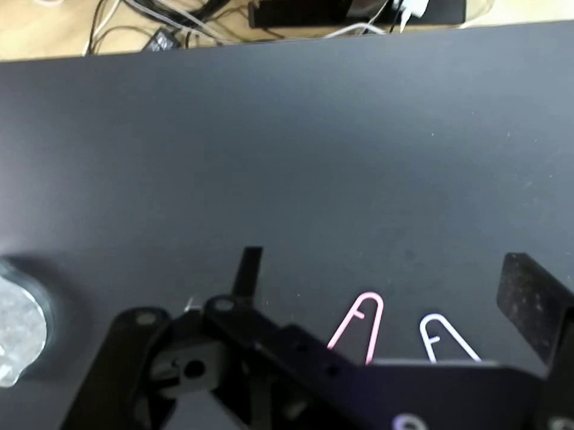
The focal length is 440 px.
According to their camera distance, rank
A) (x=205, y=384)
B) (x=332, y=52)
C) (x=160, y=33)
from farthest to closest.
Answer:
(x=160, y=33) > (x=332, y=52) > (x=205, y=384)

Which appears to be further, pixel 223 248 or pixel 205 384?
pixel 223 248

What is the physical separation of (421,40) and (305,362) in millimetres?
545

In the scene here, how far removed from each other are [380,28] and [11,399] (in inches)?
47.19

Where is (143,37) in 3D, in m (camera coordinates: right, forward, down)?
(-0.423, 1.314, -0.524)

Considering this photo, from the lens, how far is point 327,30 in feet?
4.056

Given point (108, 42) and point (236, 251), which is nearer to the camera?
point (236, 251)

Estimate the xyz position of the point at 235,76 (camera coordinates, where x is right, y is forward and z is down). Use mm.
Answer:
(-65, 561, -177)

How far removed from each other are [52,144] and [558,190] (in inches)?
26.32

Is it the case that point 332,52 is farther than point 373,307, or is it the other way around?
point 373,307

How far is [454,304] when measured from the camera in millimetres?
607

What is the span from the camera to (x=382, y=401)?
0.074 m

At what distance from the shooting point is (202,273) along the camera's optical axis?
61.0 centimetres

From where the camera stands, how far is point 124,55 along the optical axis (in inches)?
22.19

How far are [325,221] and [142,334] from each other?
19.54 inches

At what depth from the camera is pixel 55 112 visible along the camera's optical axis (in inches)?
22.72

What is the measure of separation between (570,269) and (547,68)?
273 mm

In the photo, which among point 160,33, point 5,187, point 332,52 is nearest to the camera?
point 332,52

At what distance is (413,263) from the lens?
0.598 meters

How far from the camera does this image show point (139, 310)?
0.109 m

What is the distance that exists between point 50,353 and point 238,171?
38.2 centimetres

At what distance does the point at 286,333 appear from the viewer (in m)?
0.097

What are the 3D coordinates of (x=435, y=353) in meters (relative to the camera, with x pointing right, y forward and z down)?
(0.214, 0.623, 0.200)
